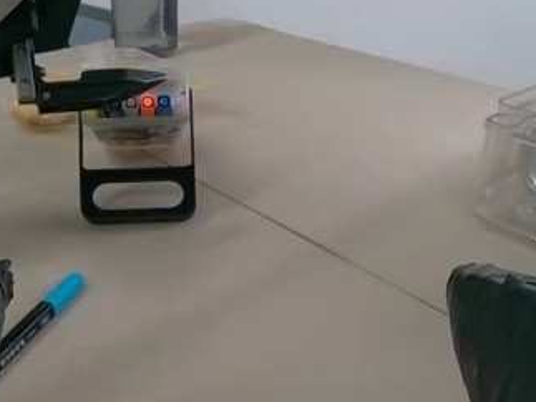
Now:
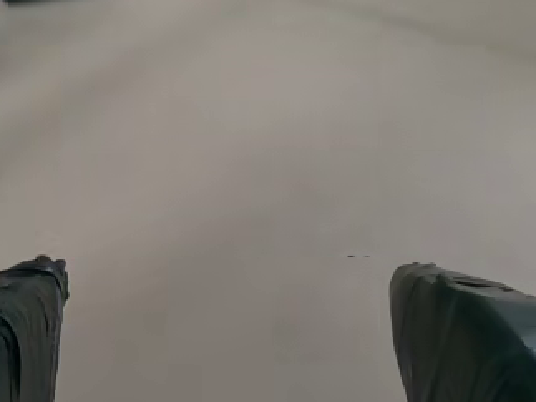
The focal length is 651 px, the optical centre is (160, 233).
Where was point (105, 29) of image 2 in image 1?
[176, 271]
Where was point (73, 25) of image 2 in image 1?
[148, 261]
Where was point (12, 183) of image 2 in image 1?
out of view
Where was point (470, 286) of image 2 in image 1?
on the gripper
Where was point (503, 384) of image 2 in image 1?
on the gripper
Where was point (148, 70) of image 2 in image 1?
[211, 329]
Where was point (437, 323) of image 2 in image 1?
on the gripper
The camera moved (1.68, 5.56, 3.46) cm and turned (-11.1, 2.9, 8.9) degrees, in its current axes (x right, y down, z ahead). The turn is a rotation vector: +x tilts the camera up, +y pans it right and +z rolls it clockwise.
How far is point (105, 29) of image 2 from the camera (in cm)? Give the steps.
Match in image 1: (176, 271)
Lens distortion: small
With the camera's turn undone = (176, 271) rotated by (11.1, -2.9, -8.9) degrees = (139, 144)
Disparity in y = 144 - 29 = 115 px
Pixels from centre = 144 - 233 = -89 px
Depth = (focal length × move down - pixels from centre × move ahead) / disparity = (651 × 5.56 - (-89) × 3.46) / 115 = (3619.56 - (-307.94)) / 115 = 3927.5 / 115 = 34.2 cm
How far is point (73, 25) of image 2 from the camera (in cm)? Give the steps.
Match in image 1: (148, 261)
Lens distortion: small
With the camera's turn undone = (148, 261) rotated by (11.1, -2.9, -8.9) degrees = (109, 139)
Disparity in y = 139 - 25 = 114 px
Pixels from centre = 139 - 233 = -94 px
Depth = (focal length × move down - pixels from centre × move ahead) / disparity = (651 × 5.56 - (-94) × 3.46) / 114 = (3619.56 - (-325.24)) / 114 = 3944.8 / 114 = 34.6 cm
